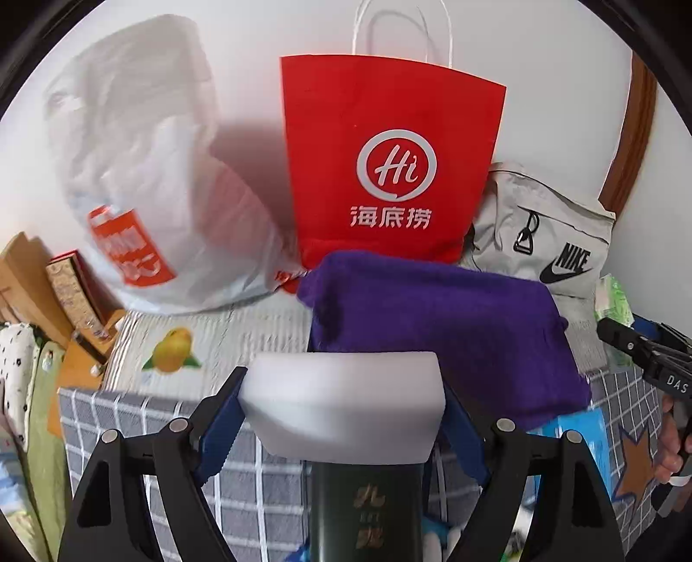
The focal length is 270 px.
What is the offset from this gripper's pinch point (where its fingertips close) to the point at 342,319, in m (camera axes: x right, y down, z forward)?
(0.002, -0.013, 0.178)

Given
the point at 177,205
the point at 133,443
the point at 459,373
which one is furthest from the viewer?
the point at 459,373

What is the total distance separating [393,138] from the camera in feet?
0.726

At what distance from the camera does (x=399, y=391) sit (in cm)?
9.1

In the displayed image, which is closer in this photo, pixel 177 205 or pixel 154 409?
pixel 177 205

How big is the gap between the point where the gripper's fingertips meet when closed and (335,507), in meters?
0.109

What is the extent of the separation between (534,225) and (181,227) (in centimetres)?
42.5

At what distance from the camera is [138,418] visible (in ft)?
0.653

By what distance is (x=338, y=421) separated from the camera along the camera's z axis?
0.093 meters

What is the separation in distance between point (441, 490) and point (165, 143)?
1.240 ft

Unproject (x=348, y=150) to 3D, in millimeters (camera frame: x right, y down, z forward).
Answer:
(7, -148, 233)

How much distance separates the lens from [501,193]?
11.73 inches

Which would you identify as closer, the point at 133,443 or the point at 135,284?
the point at 133,443

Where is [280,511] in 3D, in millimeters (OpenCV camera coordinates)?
(-54, 188, 177)

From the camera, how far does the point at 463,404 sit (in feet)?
0.258

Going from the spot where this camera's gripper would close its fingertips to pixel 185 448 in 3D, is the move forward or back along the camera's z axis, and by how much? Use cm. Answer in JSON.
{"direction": "back", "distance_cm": 7.1}

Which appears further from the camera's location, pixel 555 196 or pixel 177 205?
pixel 555 196

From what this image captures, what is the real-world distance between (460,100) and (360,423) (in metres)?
0.279

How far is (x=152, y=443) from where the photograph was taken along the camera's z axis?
5.5cm

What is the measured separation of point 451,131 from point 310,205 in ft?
0.575

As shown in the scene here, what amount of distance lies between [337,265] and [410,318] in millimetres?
110

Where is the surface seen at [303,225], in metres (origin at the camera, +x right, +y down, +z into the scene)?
(-0.046, -0.090, 0.312)

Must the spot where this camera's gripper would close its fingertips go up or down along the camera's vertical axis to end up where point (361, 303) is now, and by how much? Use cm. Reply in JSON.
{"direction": "up", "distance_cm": 3.1}

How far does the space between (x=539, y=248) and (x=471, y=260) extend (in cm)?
12.0

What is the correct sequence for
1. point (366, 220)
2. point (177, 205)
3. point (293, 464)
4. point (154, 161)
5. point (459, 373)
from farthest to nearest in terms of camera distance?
point (366, 220) > point (459, 373) > point (293, 464) > point (177, 205) > point (154, 161)

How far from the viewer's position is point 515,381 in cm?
25.7

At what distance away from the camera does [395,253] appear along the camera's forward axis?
340 millimetres
